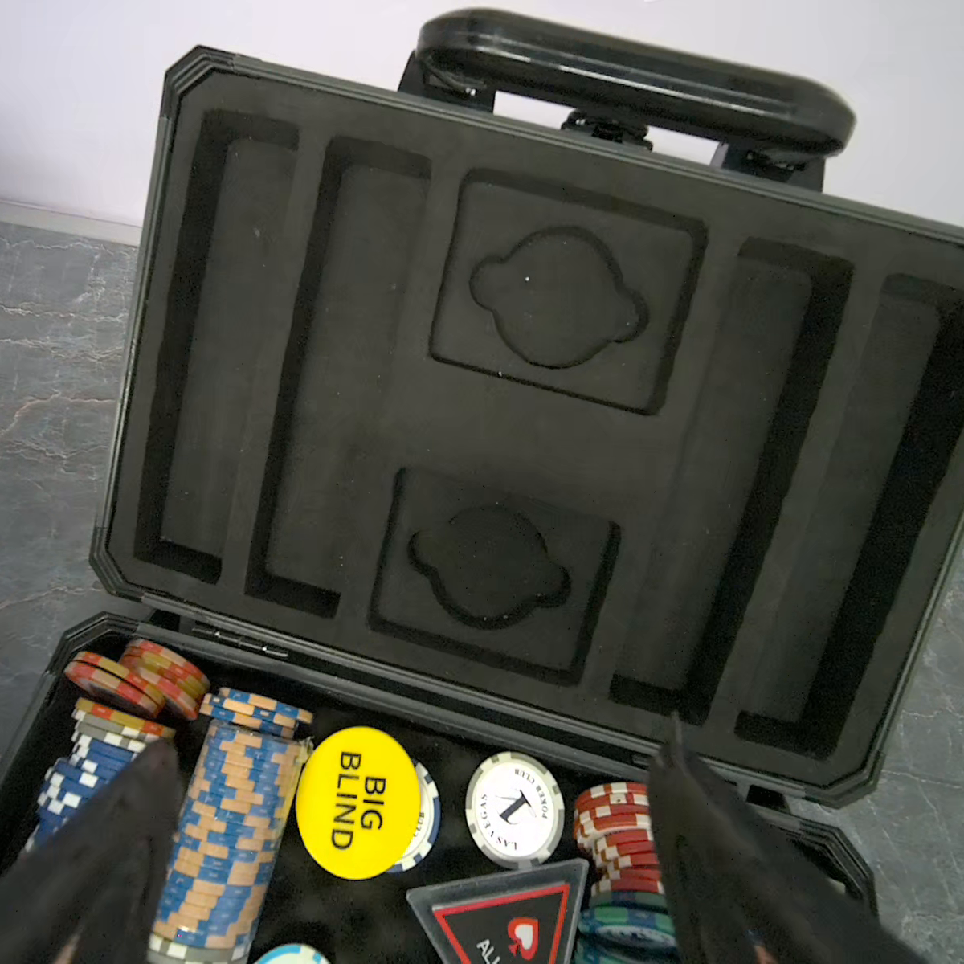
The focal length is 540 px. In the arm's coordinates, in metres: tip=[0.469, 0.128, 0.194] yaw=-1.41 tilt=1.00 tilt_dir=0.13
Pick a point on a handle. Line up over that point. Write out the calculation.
Handle: pixel (778, 115)
Spot straight below the gripper: (391, 799)
Error right in the image ≈ 0.105 m
Error up in the image ≈ 0.161 m
Image right, in the arm's axes = (cos(yaw), sin(yaw)) = (cos(-1.41), sin(-1.41)) = (0.160, -0.987)
Image up, in the arm's axes = (-sin(yaw), cos(yaw)) = (0.987, 0.160)
Move = error right × image right + error up × image up = 0.105 × (0.160, -0.987) + 0.161 × (0.987, 0.160) = (0.176, -0.078) m
Target = tip + move = (0.469, 0.128) + (0.176, -0.078) = (0.645, 0.050) m
Distance to move = √(0.176² + (-0.078)²) = 0.193 m
Already lined up (within 0.02 m)? 0.193 ≥ 0.02, so no
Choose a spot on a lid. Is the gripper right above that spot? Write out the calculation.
Lid: pixel (564, 413)
Spot straight below the gripper: (391, 799)
Error right in the image ≈ 0.057 m
Error up in the image ≈ 0.112 m
Image right, in the arm's axes = (cos(yaw), sin(yaw)) = (cos(-1.41), sin(-1.41)) = (0.160, -0.987)
Image up, in the arm's axes = (-sin(yaw), cos(yaw)) = (0.987, 0.160)
Move = error right × image right + error up × image up = 0.057 × (0.160, -0.987) + 0.112 × (0.987, 0.160) = (0.120, -0.038) m
Target = tip + move = (0.469, 0.128) + (0.120, -0.038) = (0.589, 0.090) m
Distance to move = √(0.120² + (-0.038)²) = 0.126 m
Lined up (within 0.02 m)? 0.126 ≥ 0.02, so no
